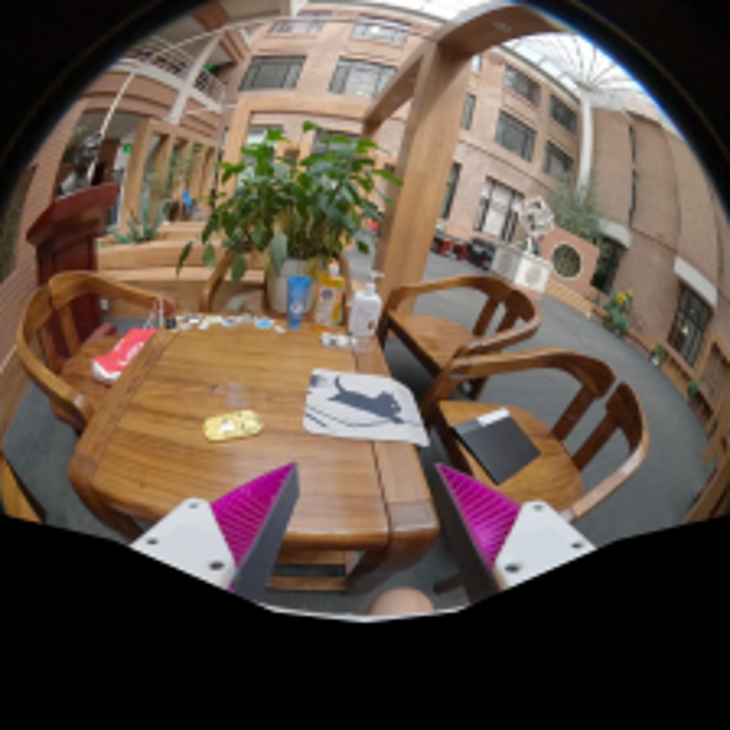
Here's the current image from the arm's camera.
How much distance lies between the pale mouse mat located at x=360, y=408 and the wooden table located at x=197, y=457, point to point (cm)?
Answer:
The distance is about 33.8 cm.
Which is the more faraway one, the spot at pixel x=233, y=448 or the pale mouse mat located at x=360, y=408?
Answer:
The pale mouse mat located at x=360, y=408 is more distant.
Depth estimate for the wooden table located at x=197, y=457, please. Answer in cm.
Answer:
The wooden table located at x=197, y=457 sits about 39.5 cm away.
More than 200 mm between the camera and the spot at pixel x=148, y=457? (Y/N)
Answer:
Y
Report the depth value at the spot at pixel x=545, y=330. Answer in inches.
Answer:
Around 136.2 in.
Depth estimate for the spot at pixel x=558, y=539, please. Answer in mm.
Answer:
About 66 mm.
